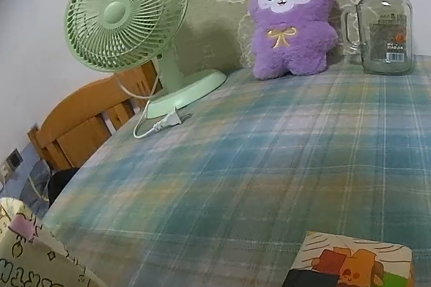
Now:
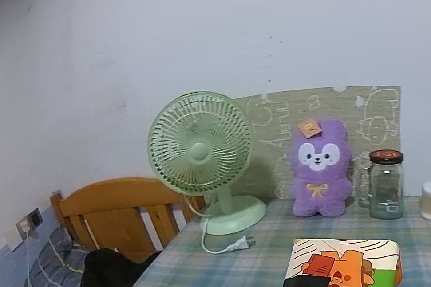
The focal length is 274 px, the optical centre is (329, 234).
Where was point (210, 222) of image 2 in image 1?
[151, 105]
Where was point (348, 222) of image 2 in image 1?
[329, 78]
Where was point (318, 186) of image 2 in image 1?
[283, 32]
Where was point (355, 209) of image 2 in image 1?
[343, 66]
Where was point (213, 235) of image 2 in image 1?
[152, 118]
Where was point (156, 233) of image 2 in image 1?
hidden
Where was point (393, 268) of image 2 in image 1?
moved
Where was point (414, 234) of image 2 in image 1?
out of view
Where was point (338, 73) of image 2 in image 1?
out of view
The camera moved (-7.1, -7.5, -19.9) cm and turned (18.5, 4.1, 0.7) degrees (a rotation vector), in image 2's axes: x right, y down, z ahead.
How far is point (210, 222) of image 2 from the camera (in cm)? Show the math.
In image 1: (151, 105)
Lens distortion: too large to triangulate
Depth by eye ≈ 61.0 cm
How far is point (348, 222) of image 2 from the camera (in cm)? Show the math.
In image 1: (329, 78)
Lens distortion: too large to triangulate
Depth by eye ≈ 59.4 cm
